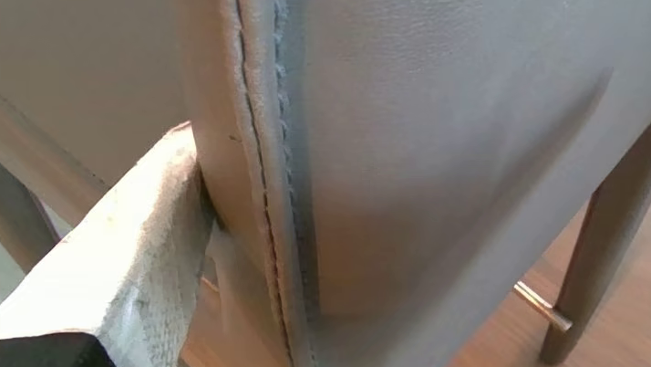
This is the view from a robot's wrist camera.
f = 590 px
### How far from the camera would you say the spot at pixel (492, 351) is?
The depth is 747 mm.

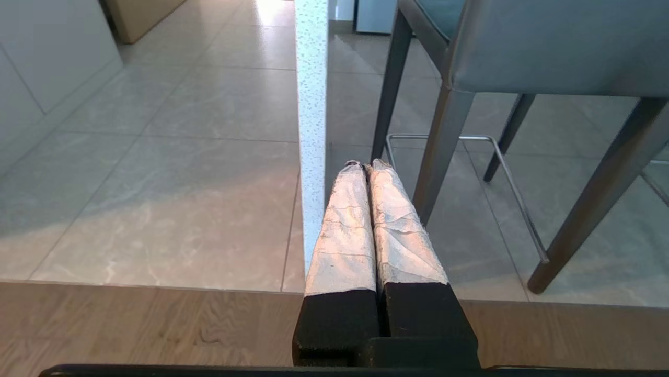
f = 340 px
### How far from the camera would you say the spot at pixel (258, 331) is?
The depth is 718 mm.

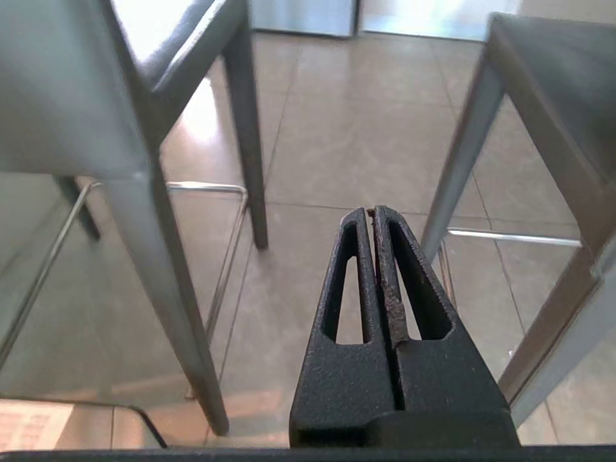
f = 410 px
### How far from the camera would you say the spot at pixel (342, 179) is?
The depth is 1127 mm.

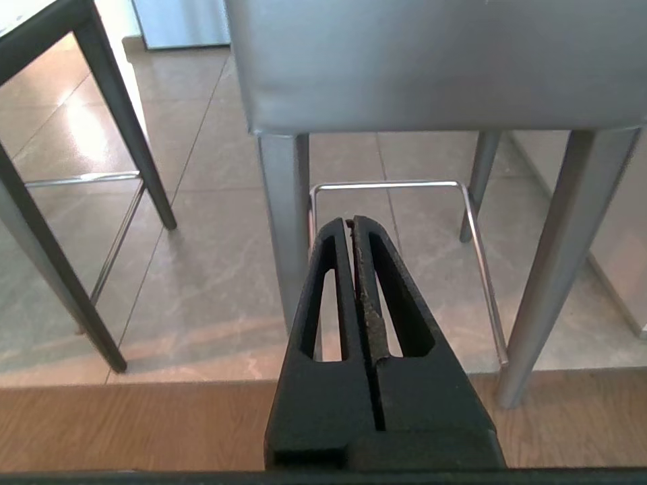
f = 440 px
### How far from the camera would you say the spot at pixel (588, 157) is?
The depth is 411 mm.

